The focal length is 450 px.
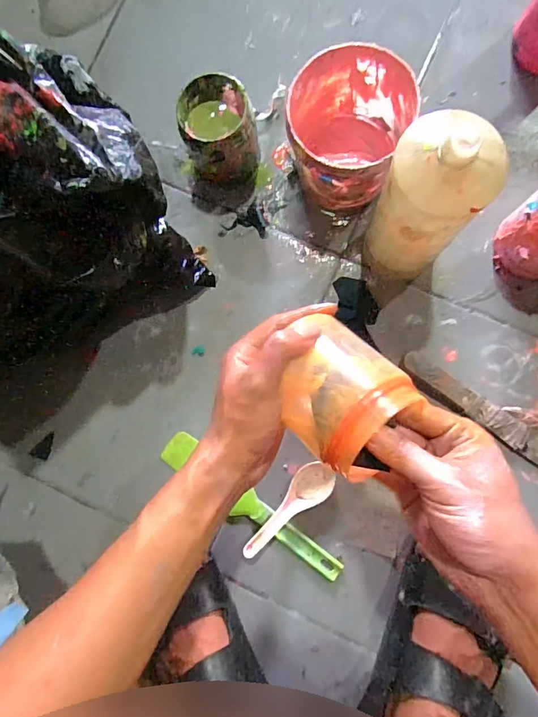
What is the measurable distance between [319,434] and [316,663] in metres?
0.375

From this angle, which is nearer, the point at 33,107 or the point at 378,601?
the point at 33,107

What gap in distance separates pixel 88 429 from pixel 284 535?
271 mm

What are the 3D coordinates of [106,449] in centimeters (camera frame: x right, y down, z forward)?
(-19.9, 11.2, 55.1)

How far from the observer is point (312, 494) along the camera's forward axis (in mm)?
515

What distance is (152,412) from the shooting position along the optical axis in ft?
1.812

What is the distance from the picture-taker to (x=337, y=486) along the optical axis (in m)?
0.516

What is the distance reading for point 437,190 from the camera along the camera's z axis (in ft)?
1.104

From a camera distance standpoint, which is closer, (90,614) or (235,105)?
(90,614)

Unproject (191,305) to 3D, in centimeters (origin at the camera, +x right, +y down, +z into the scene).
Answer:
(-9.6, -6.6, 55.7)

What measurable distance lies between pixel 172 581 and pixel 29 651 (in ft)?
0.282

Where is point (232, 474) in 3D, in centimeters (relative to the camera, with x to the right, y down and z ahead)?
(-2.5, 8.0, 30.8)

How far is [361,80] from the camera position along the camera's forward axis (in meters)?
0.479

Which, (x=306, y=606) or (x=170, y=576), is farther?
(x=306, y=606)

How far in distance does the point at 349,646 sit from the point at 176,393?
35.3 centimetres

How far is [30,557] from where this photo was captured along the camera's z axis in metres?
0.537

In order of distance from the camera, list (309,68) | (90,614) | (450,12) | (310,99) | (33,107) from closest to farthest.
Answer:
(90,614)
(33,107)
(309,68)
(310,99)
(450,12)

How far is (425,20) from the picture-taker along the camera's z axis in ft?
1.859

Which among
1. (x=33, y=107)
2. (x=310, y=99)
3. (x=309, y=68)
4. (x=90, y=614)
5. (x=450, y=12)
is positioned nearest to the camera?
(x=90, y=614)

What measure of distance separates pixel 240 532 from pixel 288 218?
1.250ft

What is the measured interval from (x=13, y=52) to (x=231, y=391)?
30.8 cm

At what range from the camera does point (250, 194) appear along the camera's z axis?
1.832ft

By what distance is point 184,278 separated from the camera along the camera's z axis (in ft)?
1.770
